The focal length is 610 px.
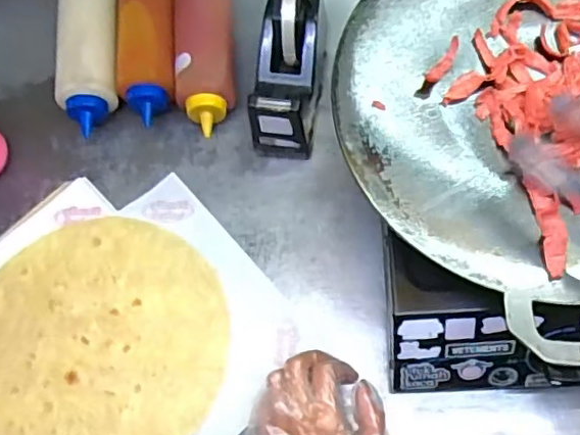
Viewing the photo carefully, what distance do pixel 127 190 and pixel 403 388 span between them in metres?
0.35

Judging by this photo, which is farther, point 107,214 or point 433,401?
point 107,214

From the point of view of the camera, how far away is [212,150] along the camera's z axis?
66.0 cm

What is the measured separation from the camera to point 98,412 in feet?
1.87

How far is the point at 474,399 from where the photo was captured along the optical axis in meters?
0.54

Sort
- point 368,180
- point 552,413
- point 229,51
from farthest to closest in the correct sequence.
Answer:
point 229,51 → point 552,413 → point 368,180

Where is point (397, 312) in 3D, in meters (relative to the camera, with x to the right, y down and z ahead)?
(0.083, 0.073, 0.462)

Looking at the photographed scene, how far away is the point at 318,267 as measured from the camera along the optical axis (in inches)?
23.68

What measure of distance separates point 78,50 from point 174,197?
0.584 ft

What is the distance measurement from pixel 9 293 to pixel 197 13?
33.8 centimetres

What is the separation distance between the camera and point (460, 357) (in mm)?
488

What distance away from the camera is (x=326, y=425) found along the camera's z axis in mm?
495

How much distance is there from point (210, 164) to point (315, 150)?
110mm

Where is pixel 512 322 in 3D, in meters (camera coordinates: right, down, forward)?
(0.151, 0.071, 0.402)

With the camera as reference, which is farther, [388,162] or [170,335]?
[170,335]

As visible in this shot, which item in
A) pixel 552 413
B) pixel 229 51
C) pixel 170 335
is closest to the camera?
pixel 552 413

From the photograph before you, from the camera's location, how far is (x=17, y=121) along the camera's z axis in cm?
70.3

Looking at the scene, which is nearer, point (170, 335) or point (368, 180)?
point (368, 180)

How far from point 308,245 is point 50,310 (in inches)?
10.03

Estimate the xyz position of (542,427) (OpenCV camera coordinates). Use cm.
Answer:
(22.7, 18.8, 52.4)

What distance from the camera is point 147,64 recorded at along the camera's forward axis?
655mm

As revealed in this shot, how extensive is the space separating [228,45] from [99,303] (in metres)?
0.29

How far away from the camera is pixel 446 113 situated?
48.0 cm
